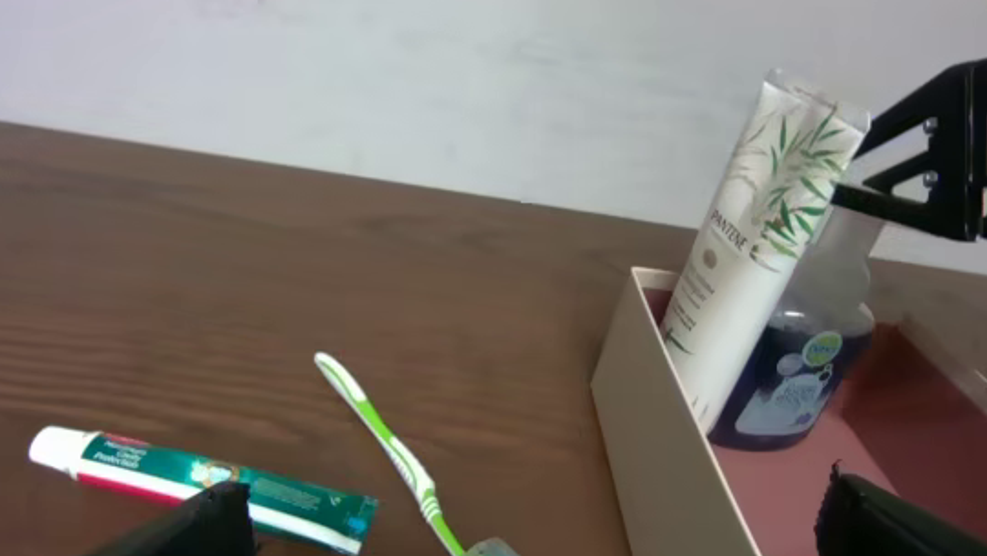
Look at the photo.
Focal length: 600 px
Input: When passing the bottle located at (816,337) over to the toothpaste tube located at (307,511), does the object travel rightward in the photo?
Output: No.
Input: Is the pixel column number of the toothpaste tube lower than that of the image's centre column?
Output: Yes.
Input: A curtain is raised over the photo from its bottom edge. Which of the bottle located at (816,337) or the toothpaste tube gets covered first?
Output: The toothpaste tube.
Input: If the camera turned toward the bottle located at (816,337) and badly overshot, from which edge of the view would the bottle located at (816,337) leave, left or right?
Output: Left.
